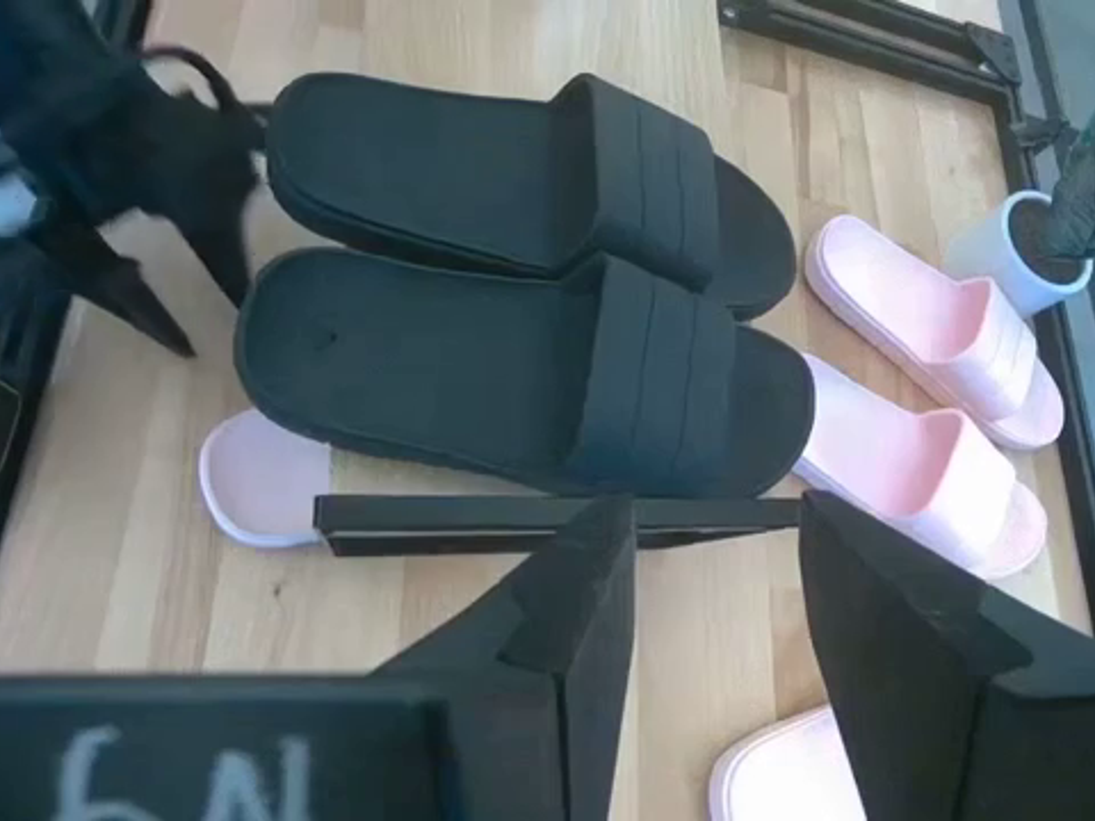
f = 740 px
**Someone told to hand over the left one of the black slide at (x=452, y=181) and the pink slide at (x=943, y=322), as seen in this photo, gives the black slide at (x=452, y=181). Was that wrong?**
no

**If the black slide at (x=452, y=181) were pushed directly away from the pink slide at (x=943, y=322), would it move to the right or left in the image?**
left

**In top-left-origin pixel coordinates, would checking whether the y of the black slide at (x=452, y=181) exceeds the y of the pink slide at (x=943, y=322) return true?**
no

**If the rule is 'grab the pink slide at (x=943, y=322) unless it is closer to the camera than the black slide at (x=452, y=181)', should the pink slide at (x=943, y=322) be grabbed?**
yes

